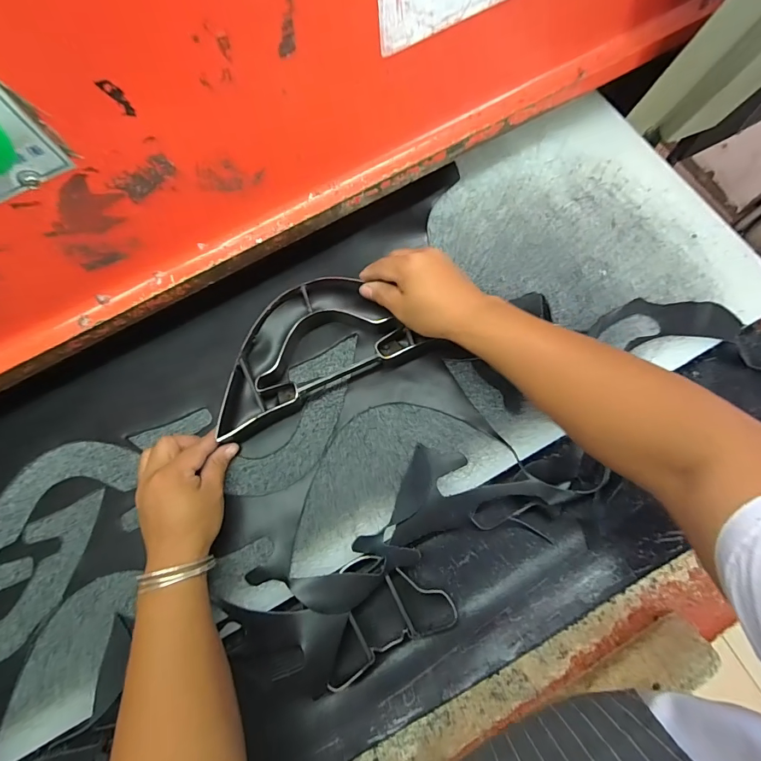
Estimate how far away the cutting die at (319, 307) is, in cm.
43.5
